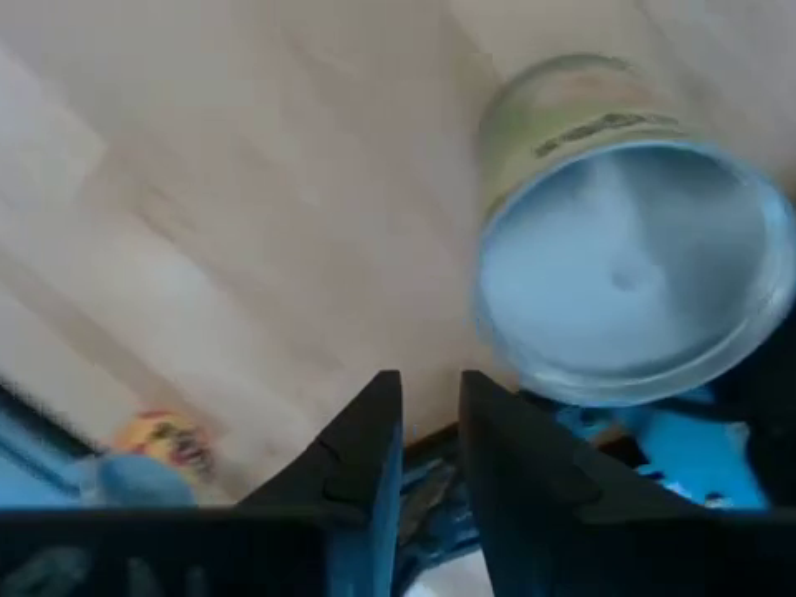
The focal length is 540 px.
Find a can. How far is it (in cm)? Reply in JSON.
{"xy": [642, 242], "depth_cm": 12.8}
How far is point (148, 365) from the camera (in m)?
0.305
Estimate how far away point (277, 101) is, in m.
0.207
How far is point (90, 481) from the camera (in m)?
0.350
